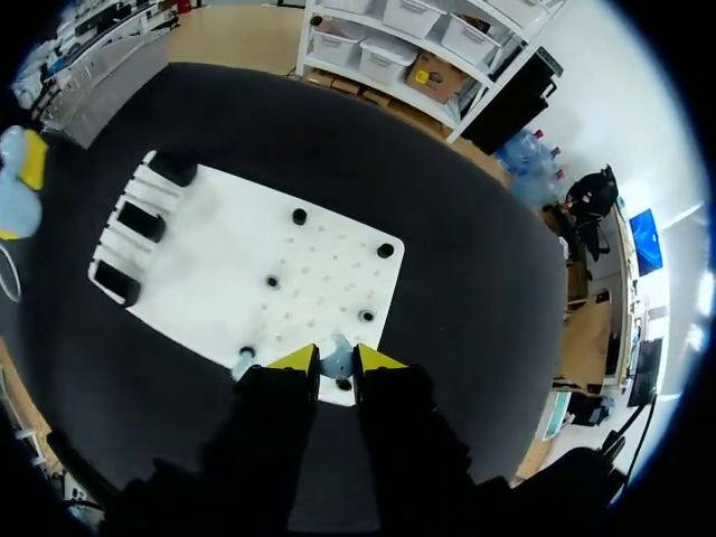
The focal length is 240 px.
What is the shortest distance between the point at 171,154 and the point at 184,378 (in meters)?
0.201

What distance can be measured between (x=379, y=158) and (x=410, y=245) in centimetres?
10.4

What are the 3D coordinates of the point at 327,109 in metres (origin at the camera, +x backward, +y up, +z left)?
(-0.248, 0.187, 0.021)

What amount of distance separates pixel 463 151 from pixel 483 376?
1604 millimetres

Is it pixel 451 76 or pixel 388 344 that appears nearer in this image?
pixel 388 344

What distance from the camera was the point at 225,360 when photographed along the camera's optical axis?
160mm

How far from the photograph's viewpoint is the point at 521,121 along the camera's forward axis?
1.010m

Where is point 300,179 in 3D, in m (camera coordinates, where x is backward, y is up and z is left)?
(-0.217, 0.079, 0.042)

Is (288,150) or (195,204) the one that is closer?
(195,204)

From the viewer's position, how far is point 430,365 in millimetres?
203

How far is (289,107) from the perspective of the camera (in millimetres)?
237

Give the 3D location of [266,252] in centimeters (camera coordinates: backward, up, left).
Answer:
(-18.8, 0.7, 6.4)

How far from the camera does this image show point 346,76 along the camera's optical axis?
3.866 ft

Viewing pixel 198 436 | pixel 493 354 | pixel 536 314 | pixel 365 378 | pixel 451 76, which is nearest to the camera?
pixel 365 378

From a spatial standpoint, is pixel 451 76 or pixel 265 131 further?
pixel 451 76

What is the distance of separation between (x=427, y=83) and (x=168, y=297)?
1667mm

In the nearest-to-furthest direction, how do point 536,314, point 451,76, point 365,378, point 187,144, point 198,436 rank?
point 365,378 → point 198,436 → point 187,144 → point 536,314 → point 451,76

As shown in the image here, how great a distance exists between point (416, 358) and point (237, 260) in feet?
0.596

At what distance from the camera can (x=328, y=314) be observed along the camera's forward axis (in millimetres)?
188

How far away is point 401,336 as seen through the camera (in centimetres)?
20.3

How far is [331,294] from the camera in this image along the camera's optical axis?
192 mm

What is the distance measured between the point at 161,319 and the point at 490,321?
335 mm

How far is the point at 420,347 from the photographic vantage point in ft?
0.672
